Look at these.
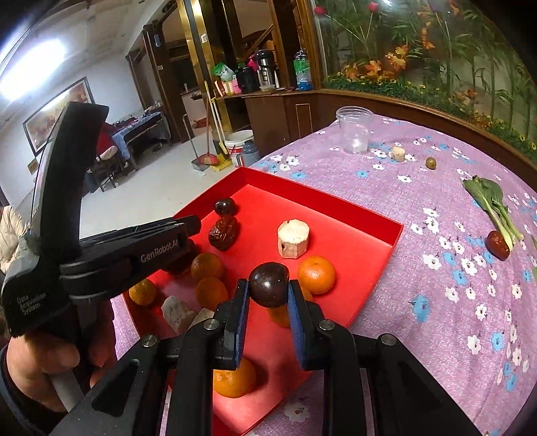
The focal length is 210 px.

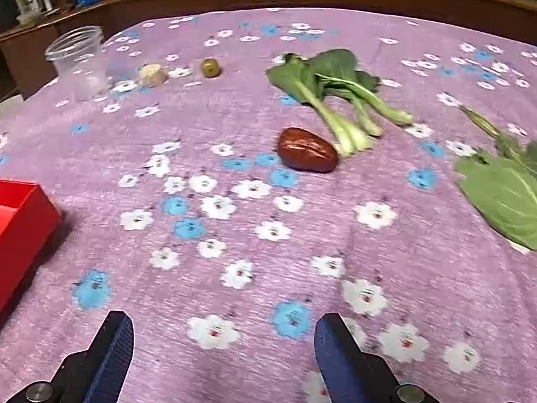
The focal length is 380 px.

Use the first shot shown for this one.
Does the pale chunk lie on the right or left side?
right
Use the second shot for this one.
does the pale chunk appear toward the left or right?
left
